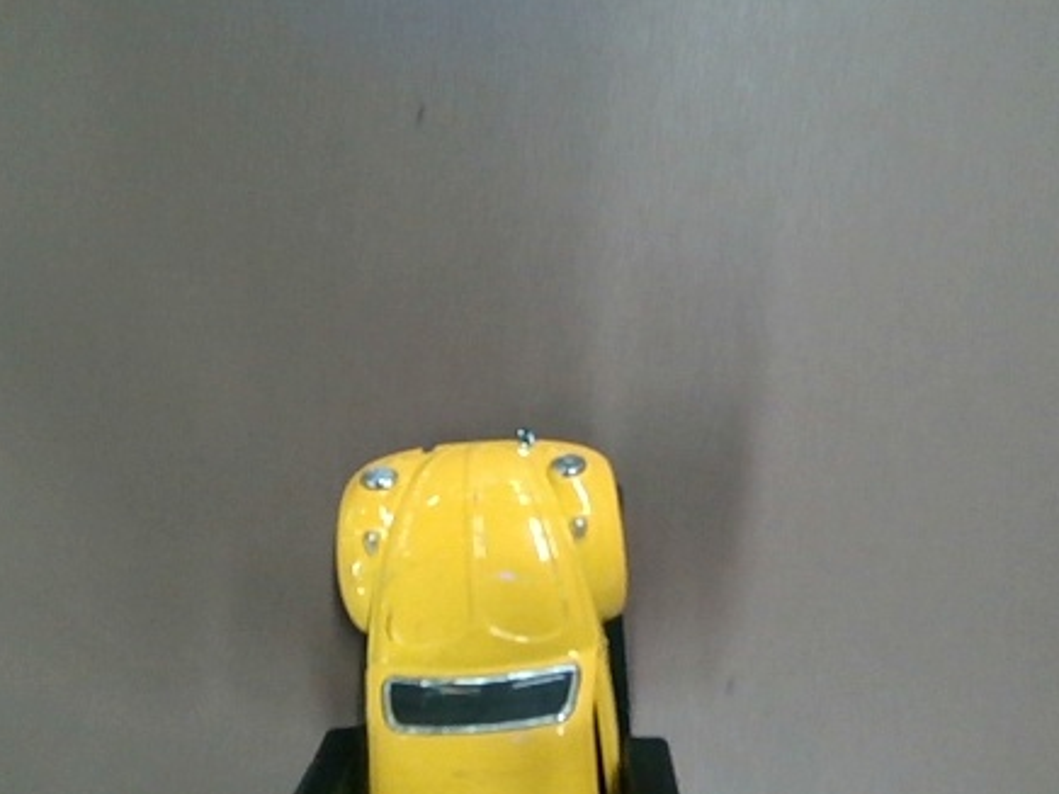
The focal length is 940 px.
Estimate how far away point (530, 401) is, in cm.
17.1
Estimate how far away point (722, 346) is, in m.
0.172
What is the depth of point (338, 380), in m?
0.170
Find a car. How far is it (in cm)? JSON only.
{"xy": [489, 712], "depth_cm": 13.1}
